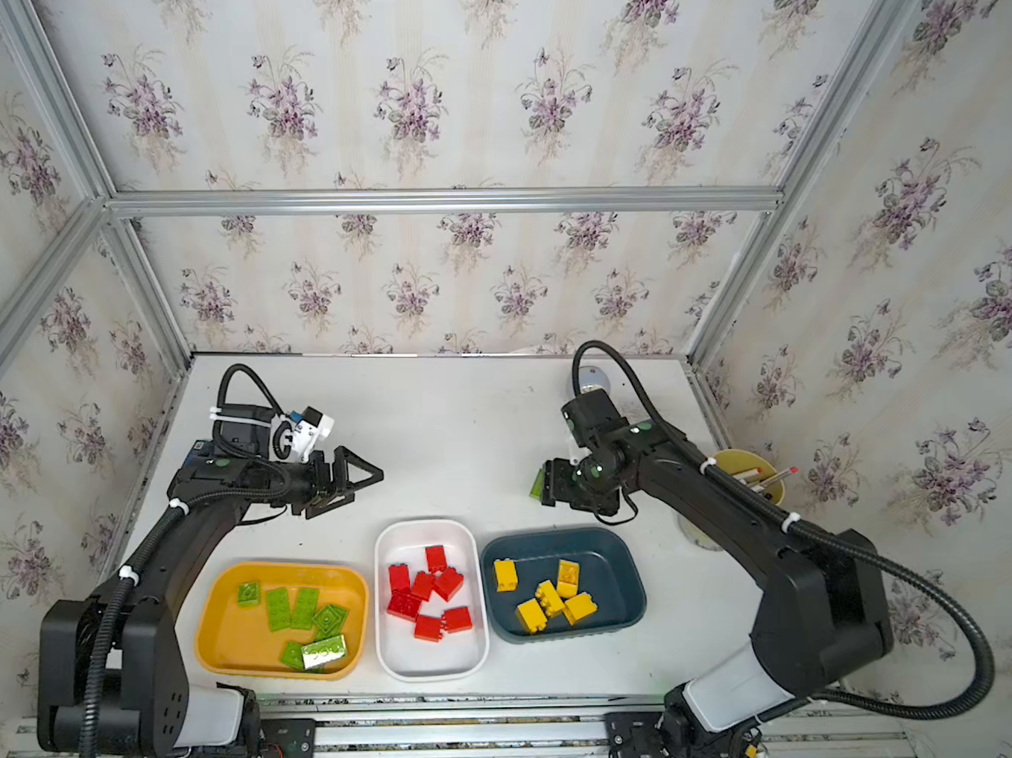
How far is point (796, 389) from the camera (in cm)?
99.7
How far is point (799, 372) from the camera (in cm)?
100.8
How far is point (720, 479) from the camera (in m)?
0.550
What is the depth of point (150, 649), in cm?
41.3
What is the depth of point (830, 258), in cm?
91.0
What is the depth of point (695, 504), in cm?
55.1
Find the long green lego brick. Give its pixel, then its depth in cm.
(279, 600), 86.6 cm
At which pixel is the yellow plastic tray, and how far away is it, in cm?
(234, 639), 83.3 cm
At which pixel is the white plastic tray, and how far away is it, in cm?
(431, 572), 89.9 cm
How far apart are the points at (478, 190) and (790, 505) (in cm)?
81.1
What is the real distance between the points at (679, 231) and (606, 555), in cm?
65.0
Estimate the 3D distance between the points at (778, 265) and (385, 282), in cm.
77.0
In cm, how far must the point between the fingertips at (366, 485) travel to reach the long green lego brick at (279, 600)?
24.8
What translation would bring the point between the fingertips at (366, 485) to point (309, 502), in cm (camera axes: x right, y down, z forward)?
-6.7, 1.3, -8.0
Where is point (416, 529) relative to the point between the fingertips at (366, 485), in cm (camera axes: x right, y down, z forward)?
7.2, 8.6, 9.7
